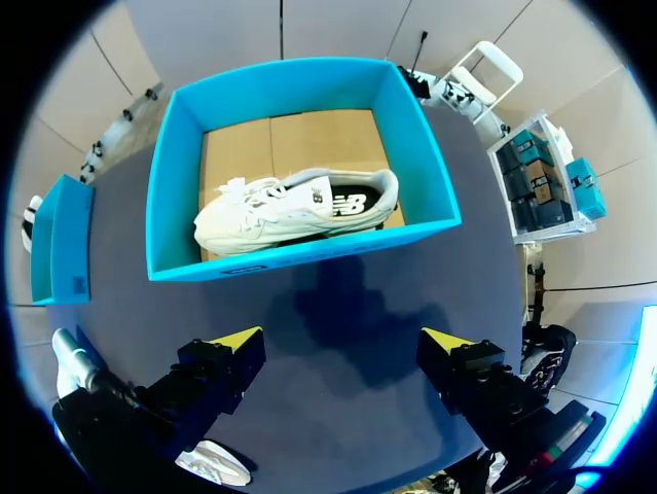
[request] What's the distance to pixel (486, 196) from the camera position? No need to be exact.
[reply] Seen from the camera, pixel (486, 196) lies at a depth of 398 millimetres.
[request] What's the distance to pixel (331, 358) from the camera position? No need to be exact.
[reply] Seen from the camera, pixel (331, 358) lies at a depth of 320 millimetres.
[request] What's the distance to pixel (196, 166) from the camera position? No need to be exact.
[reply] Seen from the camera, pixel (196, 166) lies at a depth of 327 millimetres.
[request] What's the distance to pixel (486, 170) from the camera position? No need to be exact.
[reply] Seen from the camera, pixel (486, 170) lies at a depth of 412 millimetres.
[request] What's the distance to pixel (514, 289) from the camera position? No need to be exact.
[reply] Seen from the camera, pixel (514, 289) lies at a depth of 373 millimetres.
